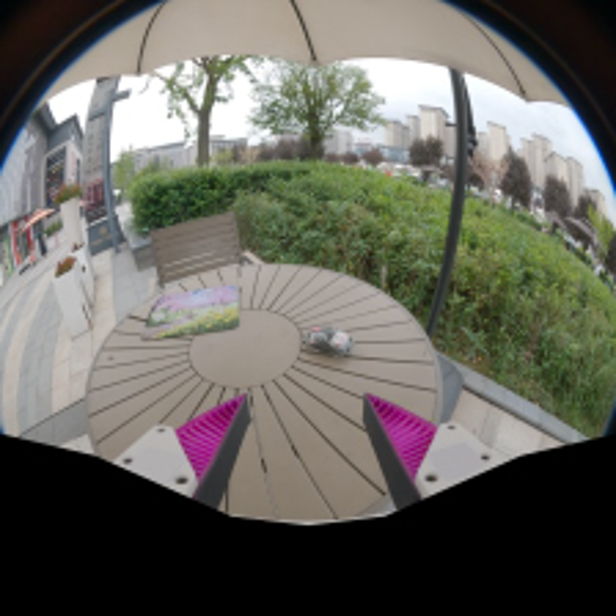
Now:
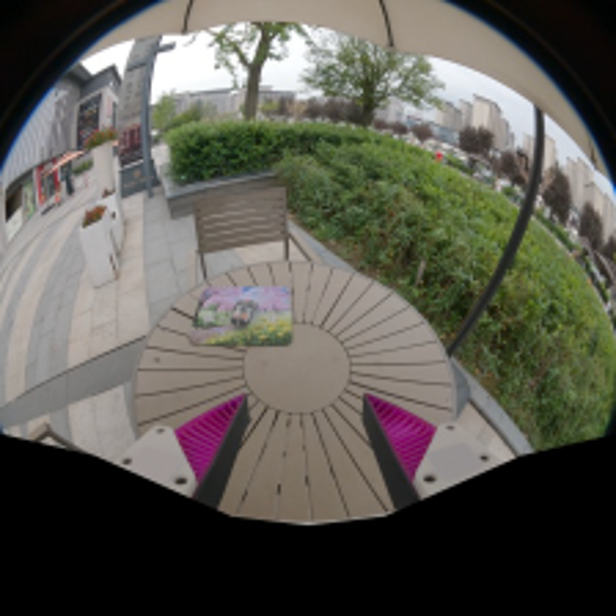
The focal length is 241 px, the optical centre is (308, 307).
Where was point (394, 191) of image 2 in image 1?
[344, 207]
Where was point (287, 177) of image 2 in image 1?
[242, 216]
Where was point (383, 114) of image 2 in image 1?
[333, 146]
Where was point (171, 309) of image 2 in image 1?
[127, 317]
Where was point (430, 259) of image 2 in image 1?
[390, 263]
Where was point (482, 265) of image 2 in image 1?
[441, 250]
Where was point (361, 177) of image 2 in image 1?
[313, 203]
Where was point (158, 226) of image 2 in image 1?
[126, 279]
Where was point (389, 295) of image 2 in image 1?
[338, 277]
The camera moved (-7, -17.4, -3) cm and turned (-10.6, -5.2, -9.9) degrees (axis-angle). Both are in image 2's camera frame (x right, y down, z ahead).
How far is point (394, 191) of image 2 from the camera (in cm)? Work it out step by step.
Same point in image 1: (344, 207)
Lens distortion: too large to triangulate
Estimated depth ≈ 196.0 cm
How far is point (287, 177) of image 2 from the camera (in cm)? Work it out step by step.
Same point in image 1: (242, 216)
Lens distortion: too large to triangulate
Estimated depth ≈ 273.1 cm
